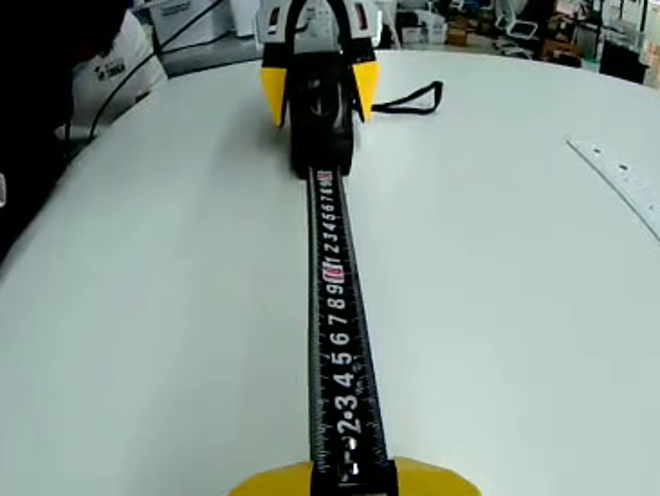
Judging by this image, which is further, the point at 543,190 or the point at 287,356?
the point at 543,190

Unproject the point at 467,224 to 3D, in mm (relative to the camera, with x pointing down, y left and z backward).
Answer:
(-15, -83, -221)

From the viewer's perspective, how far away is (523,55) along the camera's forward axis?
11.959 feet

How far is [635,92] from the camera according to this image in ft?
1.81

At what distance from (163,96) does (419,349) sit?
598 millimetres

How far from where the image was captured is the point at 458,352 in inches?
6.01

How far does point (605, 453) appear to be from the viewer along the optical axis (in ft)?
0.34

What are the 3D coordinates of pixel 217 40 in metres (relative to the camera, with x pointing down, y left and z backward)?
(-0.808, 0.445, -1.279)

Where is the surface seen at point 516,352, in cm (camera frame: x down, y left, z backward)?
(4.5, -8.2, -14.8)

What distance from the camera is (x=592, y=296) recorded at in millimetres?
168

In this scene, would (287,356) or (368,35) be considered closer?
(287,356)

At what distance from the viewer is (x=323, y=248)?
200 millimetres

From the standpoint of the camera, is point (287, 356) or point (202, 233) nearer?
point (287, 356)

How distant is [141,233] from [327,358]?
0.17m

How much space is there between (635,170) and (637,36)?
18.013 feet

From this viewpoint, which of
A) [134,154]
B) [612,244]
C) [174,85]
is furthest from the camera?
[174,85]

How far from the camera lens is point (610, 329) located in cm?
15.0

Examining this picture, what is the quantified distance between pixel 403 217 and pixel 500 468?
155 millimetres

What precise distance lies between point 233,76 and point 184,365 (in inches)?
22.07

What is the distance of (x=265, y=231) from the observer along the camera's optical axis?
0.23 meters

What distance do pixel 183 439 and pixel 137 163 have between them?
0.990 ft

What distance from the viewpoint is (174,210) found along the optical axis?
0.863 feet

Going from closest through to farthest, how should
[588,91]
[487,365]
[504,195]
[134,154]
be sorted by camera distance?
[487,365] < [504,195] < [134,154] < [588,91]
